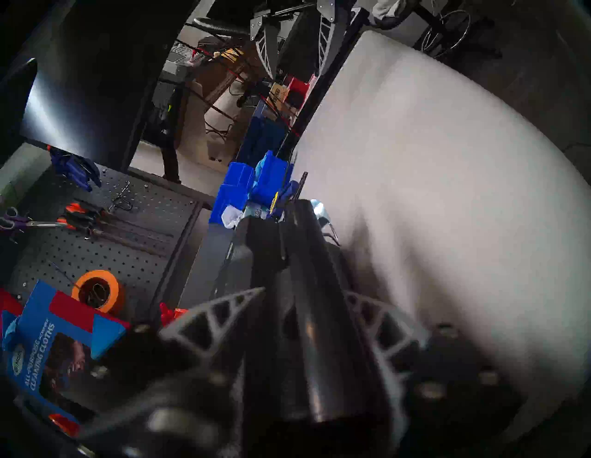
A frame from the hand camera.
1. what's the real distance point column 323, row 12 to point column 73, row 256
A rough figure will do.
71 cm
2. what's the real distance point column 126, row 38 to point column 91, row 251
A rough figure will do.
52 cm
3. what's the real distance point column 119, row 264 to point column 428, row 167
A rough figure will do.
67 cm
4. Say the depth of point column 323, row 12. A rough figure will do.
22 cm
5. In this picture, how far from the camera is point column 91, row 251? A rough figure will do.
50 cm
